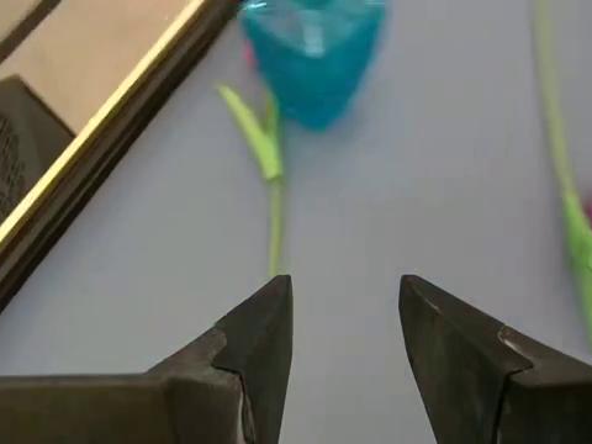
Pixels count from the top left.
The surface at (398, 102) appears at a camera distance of 0.321 m.
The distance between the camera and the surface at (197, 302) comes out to 0.273 m.
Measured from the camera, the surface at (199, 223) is 0.294 m away.
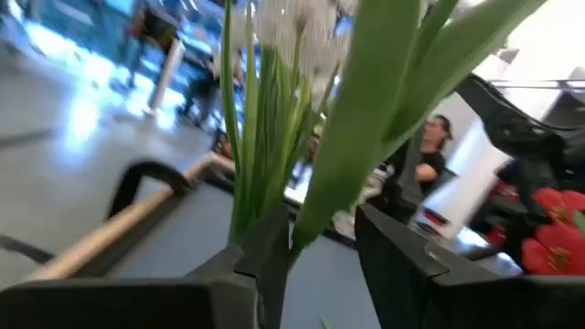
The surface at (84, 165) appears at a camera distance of 1.979 m.
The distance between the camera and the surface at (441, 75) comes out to 0.092 m.
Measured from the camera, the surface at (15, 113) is 2.160 m away.
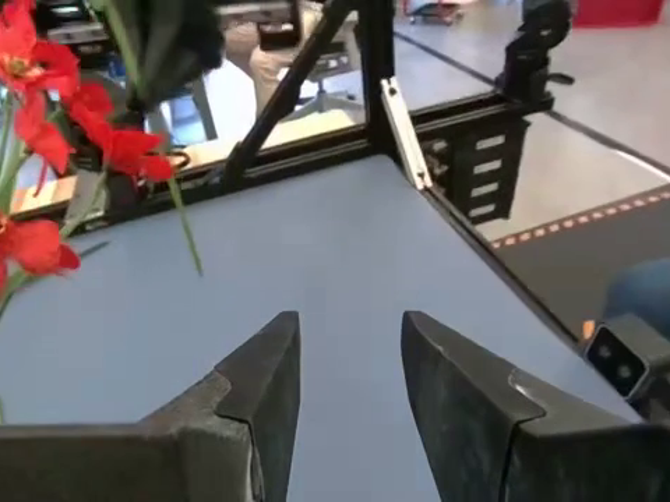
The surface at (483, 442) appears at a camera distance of 0.067 m.
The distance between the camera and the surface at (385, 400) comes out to 0.363 m.
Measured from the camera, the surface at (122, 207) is 0.592 m away.
